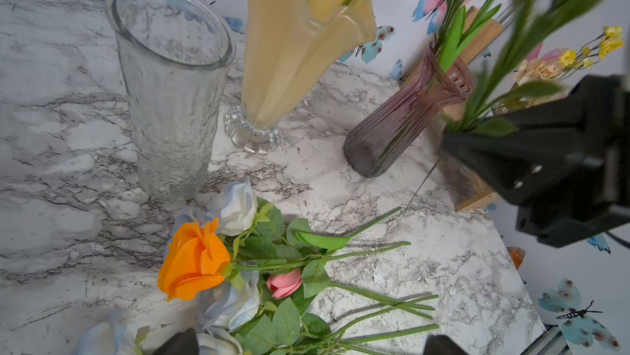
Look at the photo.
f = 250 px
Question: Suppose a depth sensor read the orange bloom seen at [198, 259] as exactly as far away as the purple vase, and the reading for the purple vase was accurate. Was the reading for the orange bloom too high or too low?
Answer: too high

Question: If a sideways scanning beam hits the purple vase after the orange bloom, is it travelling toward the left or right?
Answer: right

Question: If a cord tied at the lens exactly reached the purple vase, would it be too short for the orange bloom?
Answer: no

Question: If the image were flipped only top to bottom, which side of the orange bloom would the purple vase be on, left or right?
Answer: right

